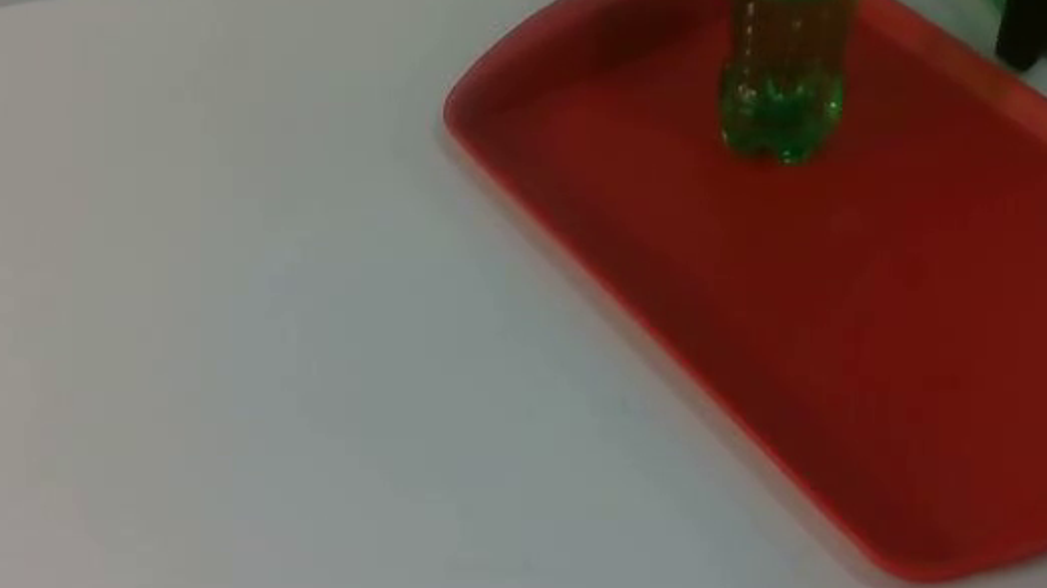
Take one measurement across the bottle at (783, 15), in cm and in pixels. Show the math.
Real size ≈ 5.3 cm
Edges: (733, 11), (851, 21)
Size in pixels = sqrt((851 - 733)^2 + (21 - 11)^2) = 118 px
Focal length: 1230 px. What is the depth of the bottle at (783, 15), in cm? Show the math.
Distance = focal length * real size / size in pixels = 1230 * 5.3 / 118 = 55.2 cm
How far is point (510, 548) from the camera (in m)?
0.46
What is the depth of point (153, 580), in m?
0.45
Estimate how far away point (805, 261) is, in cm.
56.1
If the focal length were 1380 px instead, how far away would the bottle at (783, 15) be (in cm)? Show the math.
Distance = focal length * real size / size in pixels = 1380 * 5.3 / 118 = 62.0 cm
